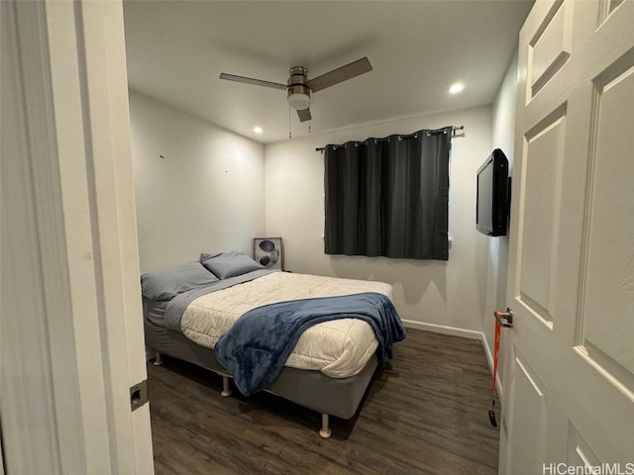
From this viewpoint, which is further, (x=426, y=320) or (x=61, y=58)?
(x=426, y=320)

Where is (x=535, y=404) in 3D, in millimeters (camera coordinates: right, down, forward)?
(765, 585, 870)

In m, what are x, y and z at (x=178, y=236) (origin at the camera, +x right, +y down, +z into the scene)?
(-1.61, -0.02, 2.90)

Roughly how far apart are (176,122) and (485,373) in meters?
4.11

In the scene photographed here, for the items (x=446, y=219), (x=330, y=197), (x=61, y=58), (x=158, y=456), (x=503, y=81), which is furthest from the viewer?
(x=330, y=197)

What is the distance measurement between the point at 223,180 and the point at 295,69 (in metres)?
1.90

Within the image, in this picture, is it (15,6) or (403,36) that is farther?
(403,36)

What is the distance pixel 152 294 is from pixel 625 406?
285 centimetres

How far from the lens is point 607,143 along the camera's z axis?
0.58 metres

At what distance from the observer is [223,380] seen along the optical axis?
83.0 inches

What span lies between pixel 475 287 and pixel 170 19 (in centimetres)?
365

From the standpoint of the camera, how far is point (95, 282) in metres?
0.49

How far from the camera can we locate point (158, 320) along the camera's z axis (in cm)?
234

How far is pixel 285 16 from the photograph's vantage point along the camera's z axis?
1550mm

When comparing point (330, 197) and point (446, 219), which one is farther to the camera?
point (330, 197)

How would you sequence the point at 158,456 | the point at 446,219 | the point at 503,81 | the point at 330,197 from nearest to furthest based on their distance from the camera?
the point at 158,456
the point at 503,81
the point at 446,219
the point at 330,197

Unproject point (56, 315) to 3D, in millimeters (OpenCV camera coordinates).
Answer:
(-498, 149, 476)

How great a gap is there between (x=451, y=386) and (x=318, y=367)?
4.31ft

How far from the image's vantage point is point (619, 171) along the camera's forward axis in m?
0.54

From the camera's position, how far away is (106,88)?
495 mm

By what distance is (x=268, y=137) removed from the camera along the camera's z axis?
378cm

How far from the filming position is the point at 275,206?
13.6 feet

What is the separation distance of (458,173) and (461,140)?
1.25ft
